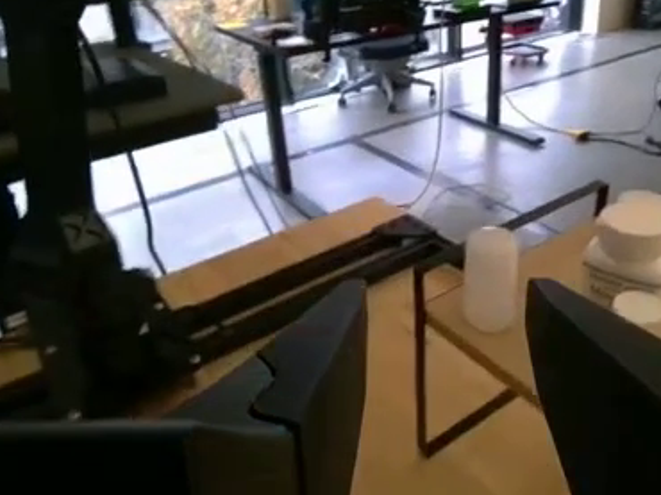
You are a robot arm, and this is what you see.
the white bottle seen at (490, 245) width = 32 mm
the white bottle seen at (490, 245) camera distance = 356 mm
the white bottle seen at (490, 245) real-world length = 67 mm
